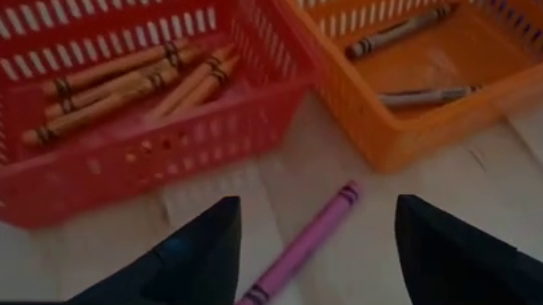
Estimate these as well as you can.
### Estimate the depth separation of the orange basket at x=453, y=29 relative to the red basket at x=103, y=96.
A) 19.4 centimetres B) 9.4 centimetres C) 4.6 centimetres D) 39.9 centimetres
C

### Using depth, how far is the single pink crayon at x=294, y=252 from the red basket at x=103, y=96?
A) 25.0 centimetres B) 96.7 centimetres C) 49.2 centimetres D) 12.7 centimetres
D

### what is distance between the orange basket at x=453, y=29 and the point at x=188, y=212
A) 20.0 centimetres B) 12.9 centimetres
A

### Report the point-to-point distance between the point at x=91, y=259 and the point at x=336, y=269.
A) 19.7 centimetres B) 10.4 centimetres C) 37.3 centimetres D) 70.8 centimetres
B

